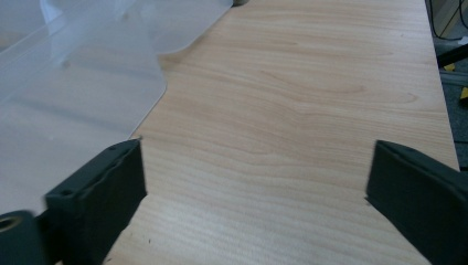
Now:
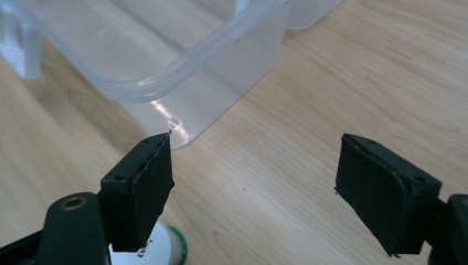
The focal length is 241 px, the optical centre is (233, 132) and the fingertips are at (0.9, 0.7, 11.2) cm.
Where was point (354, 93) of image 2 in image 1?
[253, 89]
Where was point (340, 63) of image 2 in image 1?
[231, 68]
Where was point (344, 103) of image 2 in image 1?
[245, 102]
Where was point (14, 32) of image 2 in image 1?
out of view
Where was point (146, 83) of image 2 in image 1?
out of view
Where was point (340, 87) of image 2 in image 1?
[237, 89]
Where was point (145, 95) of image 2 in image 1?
out of view
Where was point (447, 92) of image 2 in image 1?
[338, 59]
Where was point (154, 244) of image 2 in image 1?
out of view
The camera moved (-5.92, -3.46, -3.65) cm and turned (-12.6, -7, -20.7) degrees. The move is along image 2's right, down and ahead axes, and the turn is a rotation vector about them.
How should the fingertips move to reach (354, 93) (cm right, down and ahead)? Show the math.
Same point in image 1: (253, 89)
Lens distortion: small
Without the rotation = (253, 89) rotated by (12.6, 7, 20.7) degrees = (310, 47)
Parallax in y = 47 − 93 = -46 px
Pixels from centre = 47 − 132 = -85 px
Depth = (focal length × move down − pixels from centre × move ahead) / parallax = (241 × (-3.46) − (-85) × (-3.65)) / (-46) = (-833.86 − 310.25) / (-46) = -1144.11 / (-46) = 24.9 cm
Right of the camera = (x − centre x) × depth / focal length = (354 − 233) × 24.9 / 241 = 12.5 cm
Down from the camera = (y − centre y) × depth / focal length = (93 − 132) × 24.9 / 241 = -4.0 cm
Offset = (right, down, depth) − fingertips = (12.5, -4.0, 24.9) − (0.9, 0.7, 11.2) = (11.6, -4.7, 13.7) cm
Is that point where the fingertips would close? no
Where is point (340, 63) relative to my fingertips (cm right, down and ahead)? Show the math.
Same point in image 1: (231, 68)
Lens distortion: small
Without the rotation = (231, 68) rotated by (12.6, 7, 20.7) degrees = (296, 16)
Parallax in y = 16 − 63 = -47 px
Pixels from centre = 16 − 132 = -116 px
Depth = (focal length × move down − pixels from centre × move ahead) / parallax = (241 × (-3.46) − (-116) × (-3.65)) / (-47) = (-833.86 − 423.4) / (-47) = -1257.26 / (-47) = 26.8 cm
Right of the camera = (x − centre x) × depth / focal length = (340 − 233) × 26.8 / 241 = 11.9 cm
Down from the camera = (y − centre y) × depth / focal length = (63 − 132) × 26.8 / 241 = -7.7 cm
Offset = (right, down, depth) − fingertips = (11.9, -7.7, 26.8) − (0.9, 0.7, 11.2) = (11.0, -8.4, 15.6) cm
Is that point where the fingertips would close? no
